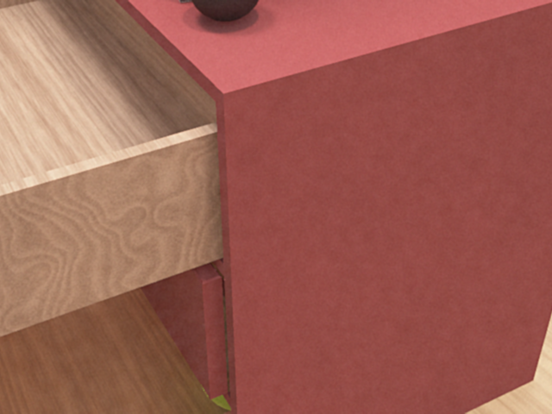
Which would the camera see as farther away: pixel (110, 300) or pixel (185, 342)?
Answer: Pixel (110, 300).
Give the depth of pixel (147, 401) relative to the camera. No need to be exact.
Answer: 0.66 metres.
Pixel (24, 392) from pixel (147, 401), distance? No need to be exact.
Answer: 0.10 metres.
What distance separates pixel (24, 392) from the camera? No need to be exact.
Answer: 0.66 metres.
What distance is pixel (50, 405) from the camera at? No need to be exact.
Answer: 0.65 metres.
